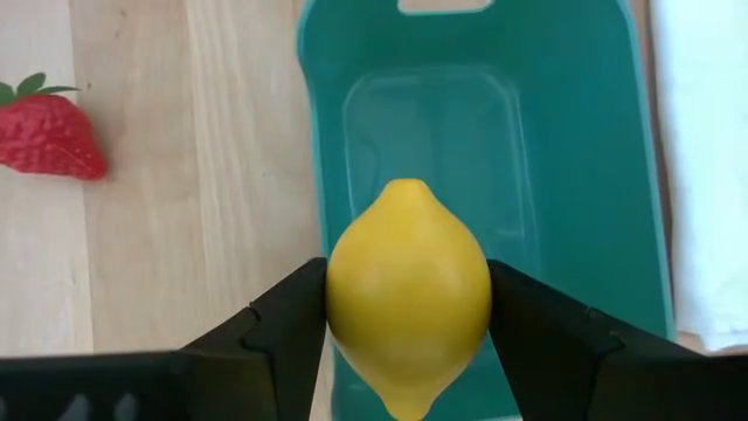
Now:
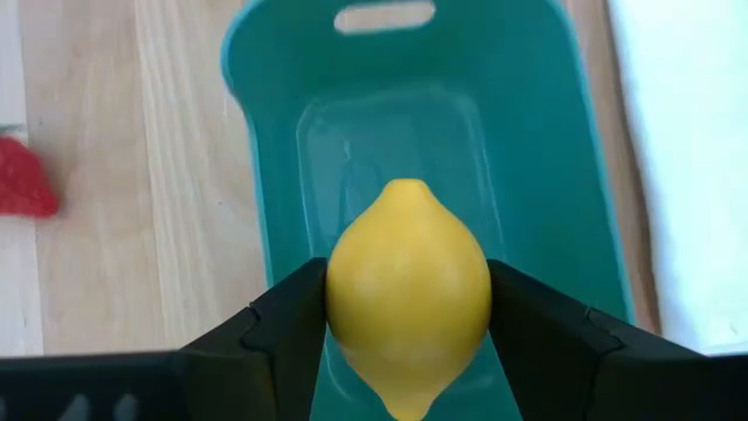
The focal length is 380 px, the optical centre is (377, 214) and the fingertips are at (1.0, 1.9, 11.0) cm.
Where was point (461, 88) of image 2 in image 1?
[506, 74]
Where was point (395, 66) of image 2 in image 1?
[446, 49]
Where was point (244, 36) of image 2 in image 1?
[320, 13]
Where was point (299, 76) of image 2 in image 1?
[357, 53]
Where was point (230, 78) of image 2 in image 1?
[303, 53]
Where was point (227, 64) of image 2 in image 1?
[302, 39]
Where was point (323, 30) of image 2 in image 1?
[386, 10]
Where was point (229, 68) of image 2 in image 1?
[304, 43]
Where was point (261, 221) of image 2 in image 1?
[318, 194]
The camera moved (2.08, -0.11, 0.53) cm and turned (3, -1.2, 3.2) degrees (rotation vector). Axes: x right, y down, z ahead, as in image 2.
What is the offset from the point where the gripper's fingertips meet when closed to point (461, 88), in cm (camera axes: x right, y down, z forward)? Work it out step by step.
In image 1: (506, 74)
Lens distortion: small
With the camera's turn undone = (506, 74) rotated by (-3, 1.2, -3.2) degrees = (505, 88)
Disparity in x = 505 - 461 = 44 px
Pixels from centre = 505 - 377 = 128 px
Depth = (focal length · move right - pixels from centre · move ahead) / disparity = (380 · 2.08 - 128 · 0.53) / 44 = (790.4 - 67.84) / 44 = 722.56 / 44 = 16.4 cm
Right of the camera = (x - centre x) · depth / focal length = (461 - 377) · 16.4 / 380 = 3.6 cm
Down from the camera = (y - centre y) · depth / focal length = (88 - 214) · 16.4 / 380 = -5.4 cm
Offset = (right, down, depth) - fingertips = (3.6, -5.4, 16.4) - (1.0, 1.9, 11.0) = (2.6, -7.3, 5.4) cm
If I closed now, would that point be between the fingertips? no
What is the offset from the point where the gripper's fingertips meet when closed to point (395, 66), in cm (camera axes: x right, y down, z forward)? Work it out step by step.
In image 1: (446, 49)
Lens distortion: small
With the camera's turn undone = (446, 49) rotated by (-3, 1.2, -3.2) degrees = (444, 68)
Disparity in x = 444 - 395 = 49 px
Pixels from centre = 444 - 377 = 67 px
Depth = (focal length · move right - pixels from centre · move ahead) / disparity = (380 · 2.08 - 67 · 0.53) / 49 = (790.4 - 35.51) / 49 = 754.89 / 49 = 15.4 cm
Right of the camera = (x - centre x) · depth / focal length = (395 - 377) · 15.4 / 380 = 0.7 cm
Down from the camera = (y - centre y) · depth / focal length = (66 - 214) · 15.4 / 380 = -6.0 cm
Offset = (right, down, depth) - fingertips = (0.7, -6.0, 15.4) - (1.0, 1.9, 11.0) = (-0.3, -7.9, 4.4) cm
If I closed now, would that point be between the fingertips? no
